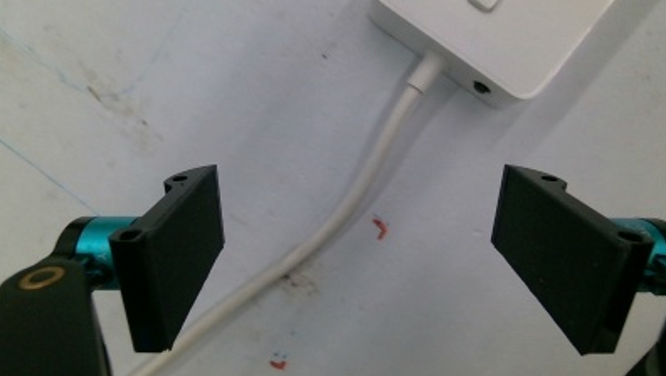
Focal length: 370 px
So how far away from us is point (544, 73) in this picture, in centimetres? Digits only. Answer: 15.0
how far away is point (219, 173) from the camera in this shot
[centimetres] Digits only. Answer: 19.6
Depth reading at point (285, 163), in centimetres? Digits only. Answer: 19.3
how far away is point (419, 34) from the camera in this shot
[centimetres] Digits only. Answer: 15.8
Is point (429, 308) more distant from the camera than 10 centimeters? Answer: Yes
